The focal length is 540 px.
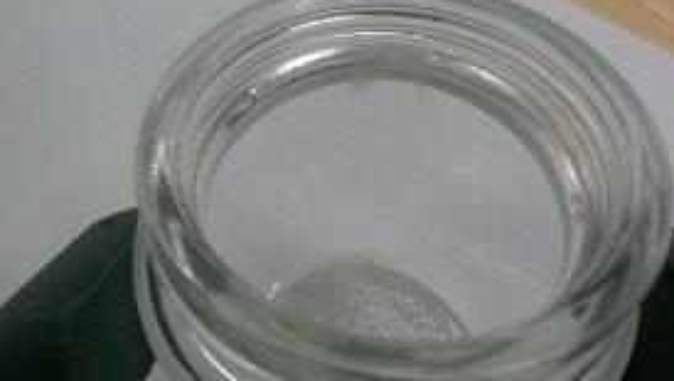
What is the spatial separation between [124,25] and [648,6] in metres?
0.269

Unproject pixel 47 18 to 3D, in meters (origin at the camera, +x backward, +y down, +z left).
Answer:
(-0.244, -0.080, 0.134)

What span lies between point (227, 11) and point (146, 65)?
49 mm

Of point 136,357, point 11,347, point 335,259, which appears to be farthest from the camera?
point 335,259

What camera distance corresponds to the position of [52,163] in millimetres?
194

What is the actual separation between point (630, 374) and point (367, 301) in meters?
0.088

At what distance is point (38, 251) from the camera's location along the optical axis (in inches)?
6.77

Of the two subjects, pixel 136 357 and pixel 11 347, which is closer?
pixel 11 347

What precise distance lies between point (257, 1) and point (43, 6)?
0.101 m

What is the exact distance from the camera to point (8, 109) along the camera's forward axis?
21.0 centimetres

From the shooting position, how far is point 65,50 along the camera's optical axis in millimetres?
232

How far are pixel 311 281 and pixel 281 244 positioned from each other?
0.057 feet

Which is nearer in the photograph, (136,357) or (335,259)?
(136,357)

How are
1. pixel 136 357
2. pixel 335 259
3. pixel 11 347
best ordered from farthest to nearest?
1. pixel 335 259
2. pixel 136 357
3. pixel 11 347

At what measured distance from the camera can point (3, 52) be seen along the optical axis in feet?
0.754

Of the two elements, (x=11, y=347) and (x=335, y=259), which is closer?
(x=11, y=347)

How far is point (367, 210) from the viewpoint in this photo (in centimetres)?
19.0

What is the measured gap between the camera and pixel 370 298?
0.167m

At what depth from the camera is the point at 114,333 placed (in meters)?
0.073

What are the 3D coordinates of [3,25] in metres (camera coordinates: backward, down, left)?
(-0.240, -0.075, 0.152)

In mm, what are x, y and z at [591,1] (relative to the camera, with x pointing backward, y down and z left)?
(-292, -102, -137)

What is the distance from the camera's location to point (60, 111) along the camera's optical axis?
210 millimetres
